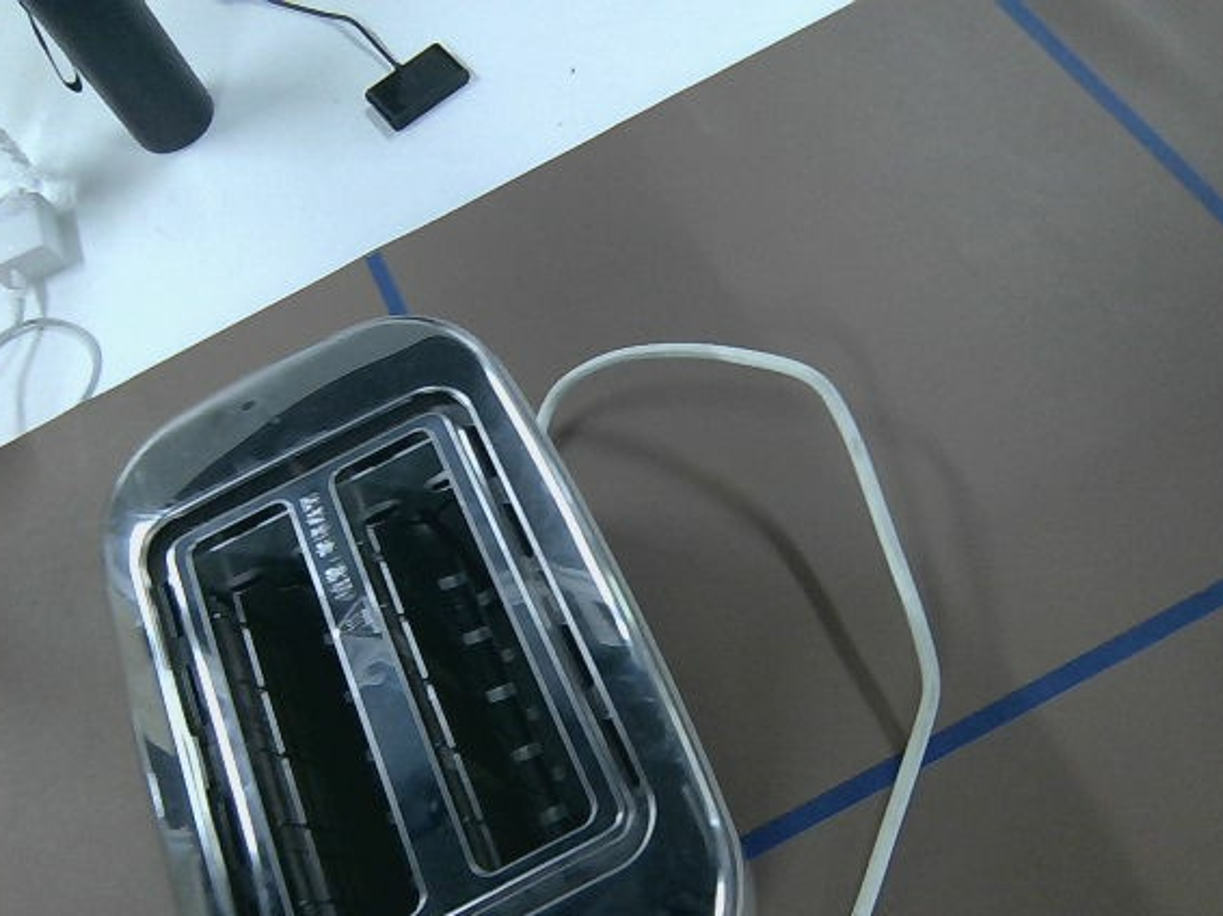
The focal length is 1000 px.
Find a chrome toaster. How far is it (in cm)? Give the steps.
Position in the image: (439, 811)
Edges: (156, 812), (644, 631)
Size in pixels = √((644 - 156)² + (812 - 631)²) = 520 px
Physical size ≈ 15.6 cm
Depth = focal length × physical size / size in pixels = 1000 × 15.6 / 520 = 30.0 cm
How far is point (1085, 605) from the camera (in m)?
0.445
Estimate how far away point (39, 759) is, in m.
0.511
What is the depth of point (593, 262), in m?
0.568
